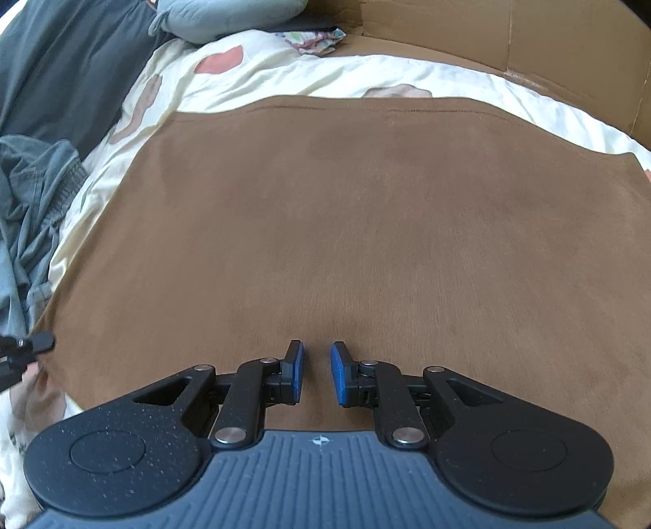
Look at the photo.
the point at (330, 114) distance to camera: 0.261 m.
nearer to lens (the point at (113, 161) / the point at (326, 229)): The point at (326, 229).
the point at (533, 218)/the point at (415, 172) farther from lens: The point at (415, 172).
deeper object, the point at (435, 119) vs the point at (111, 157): The point at (111, 157).
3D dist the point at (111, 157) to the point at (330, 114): 0.310 m.
